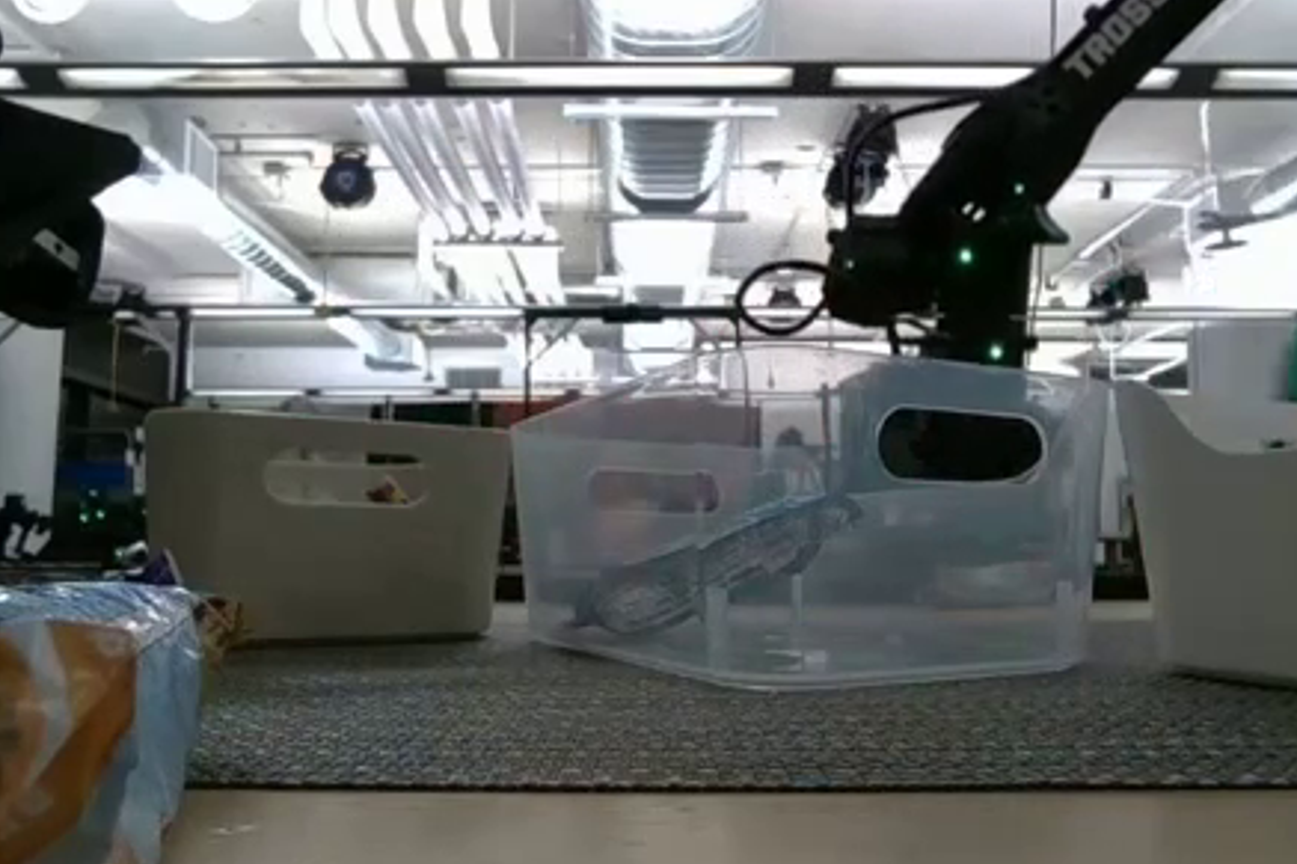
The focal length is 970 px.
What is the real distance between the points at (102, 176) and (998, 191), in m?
0.481
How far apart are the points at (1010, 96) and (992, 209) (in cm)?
6.8
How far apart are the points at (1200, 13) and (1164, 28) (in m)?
0.024
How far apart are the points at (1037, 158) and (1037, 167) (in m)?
0.008
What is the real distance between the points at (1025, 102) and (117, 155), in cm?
49.0
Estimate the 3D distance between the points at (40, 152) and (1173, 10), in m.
0.565
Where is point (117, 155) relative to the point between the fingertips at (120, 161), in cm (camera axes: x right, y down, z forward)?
0.1, -0.1, -0.4
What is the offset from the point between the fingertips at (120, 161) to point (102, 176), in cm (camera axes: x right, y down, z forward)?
-0.5, 0.6, -0.3
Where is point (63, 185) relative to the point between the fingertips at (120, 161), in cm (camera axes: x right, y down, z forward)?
-1.8, 1.0, -0.5
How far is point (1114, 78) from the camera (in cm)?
56.7
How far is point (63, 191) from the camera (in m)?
0.363
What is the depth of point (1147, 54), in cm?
56.2
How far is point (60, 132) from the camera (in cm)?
35.8
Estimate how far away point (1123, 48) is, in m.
0.554
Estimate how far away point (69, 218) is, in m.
0.459
